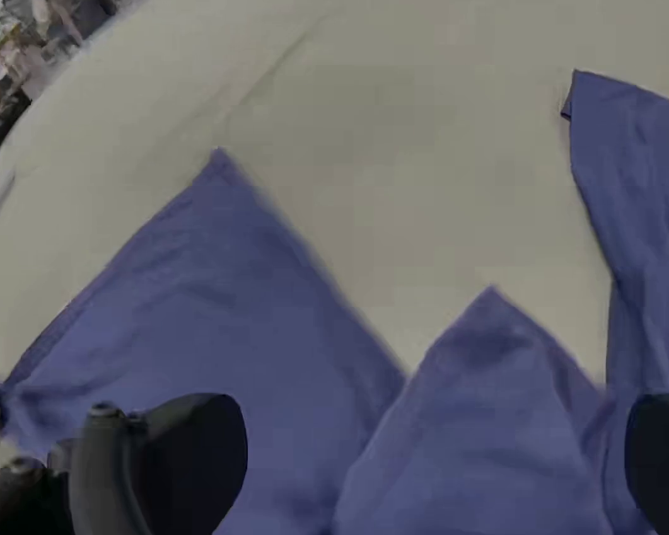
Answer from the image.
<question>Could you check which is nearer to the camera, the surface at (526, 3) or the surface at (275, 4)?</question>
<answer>the surface at (526, 3)</answer>
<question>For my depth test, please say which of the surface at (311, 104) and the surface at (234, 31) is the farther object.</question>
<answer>the surface at (234, 31)</answer>
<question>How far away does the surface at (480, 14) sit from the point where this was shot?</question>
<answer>approximately 30.4 cm</answer>
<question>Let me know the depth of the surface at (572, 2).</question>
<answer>approximately 27.9 cm</answer>
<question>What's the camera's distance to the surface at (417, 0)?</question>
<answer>approximately 34.5 cm</answer>
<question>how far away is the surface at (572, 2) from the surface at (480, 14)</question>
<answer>approximately 13.1 cm</answer>
